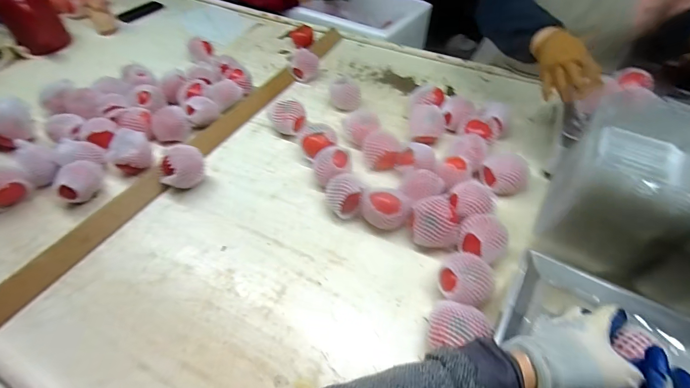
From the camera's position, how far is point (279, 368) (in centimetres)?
54.0

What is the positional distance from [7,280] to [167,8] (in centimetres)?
108.5

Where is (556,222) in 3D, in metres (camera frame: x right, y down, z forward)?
(0.349, 0.047, 0.593)

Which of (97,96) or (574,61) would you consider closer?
(574,61)

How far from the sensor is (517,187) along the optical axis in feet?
2.458

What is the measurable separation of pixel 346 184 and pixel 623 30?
0.741 metres

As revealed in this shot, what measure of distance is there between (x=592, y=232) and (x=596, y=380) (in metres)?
0.342

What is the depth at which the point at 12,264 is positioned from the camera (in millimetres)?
647

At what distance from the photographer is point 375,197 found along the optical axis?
66.5 cm

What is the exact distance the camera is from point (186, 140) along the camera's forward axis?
2.829ft

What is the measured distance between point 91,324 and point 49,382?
90mm

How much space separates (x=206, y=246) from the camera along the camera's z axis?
67.5cm

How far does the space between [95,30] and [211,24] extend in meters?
0.377

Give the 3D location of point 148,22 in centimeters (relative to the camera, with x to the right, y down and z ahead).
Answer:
(-69.2, -60.3, 126.2)

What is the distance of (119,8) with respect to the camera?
126.4 cm

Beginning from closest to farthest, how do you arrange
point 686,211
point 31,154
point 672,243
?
point 686,211, point 672,243, point 31,154

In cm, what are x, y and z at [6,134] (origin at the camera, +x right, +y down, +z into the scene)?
(-73.2, -12.8, 77.5)

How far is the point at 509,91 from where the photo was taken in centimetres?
98.6

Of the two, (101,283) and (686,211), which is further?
(101,283)

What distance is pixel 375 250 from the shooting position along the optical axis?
2.200 feet

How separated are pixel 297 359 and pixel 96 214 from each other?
515mm

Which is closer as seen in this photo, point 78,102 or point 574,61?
point 574,61

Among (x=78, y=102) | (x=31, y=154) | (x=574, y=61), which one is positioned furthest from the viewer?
(x=78, y=102)
